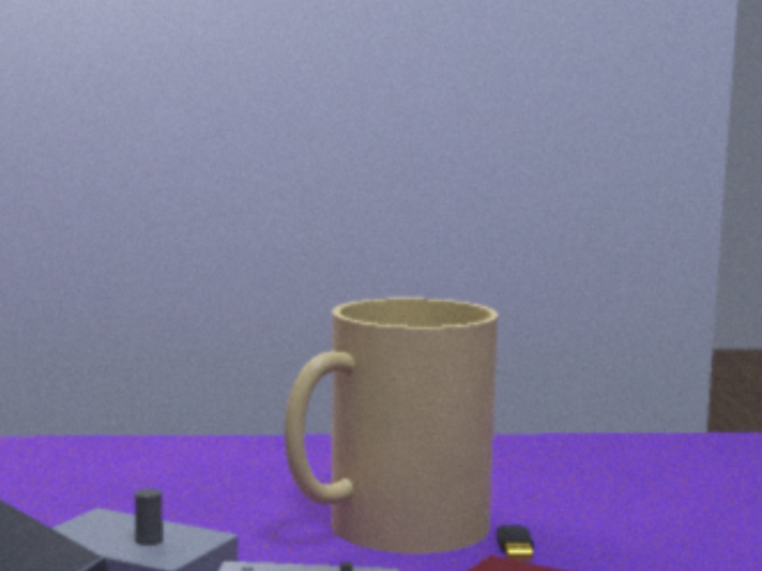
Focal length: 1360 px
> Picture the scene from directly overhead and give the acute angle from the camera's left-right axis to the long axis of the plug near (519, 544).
89°
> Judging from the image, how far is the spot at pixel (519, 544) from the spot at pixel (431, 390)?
9.0 centimeters
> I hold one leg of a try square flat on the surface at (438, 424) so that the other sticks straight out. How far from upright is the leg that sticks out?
90°
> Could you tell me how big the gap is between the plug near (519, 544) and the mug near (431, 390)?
0.6 centimeters
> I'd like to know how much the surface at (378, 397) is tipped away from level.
90°
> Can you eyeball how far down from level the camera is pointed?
9°
